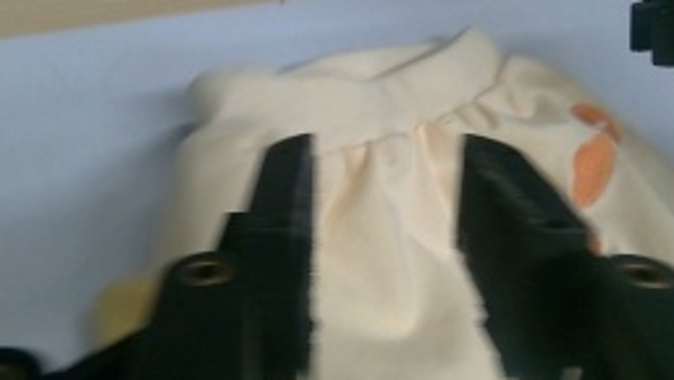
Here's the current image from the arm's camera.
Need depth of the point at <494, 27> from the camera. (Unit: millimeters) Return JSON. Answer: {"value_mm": 354}
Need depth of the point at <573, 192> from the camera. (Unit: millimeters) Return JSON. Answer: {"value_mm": 263}
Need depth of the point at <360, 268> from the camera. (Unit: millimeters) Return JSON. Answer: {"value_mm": 199}
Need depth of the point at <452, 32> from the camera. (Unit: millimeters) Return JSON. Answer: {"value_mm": 327}
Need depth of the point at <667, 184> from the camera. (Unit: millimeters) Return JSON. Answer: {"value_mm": 280}
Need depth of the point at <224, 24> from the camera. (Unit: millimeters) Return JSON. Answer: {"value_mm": 243}
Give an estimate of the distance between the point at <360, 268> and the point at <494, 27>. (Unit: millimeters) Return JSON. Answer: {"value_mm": 222}
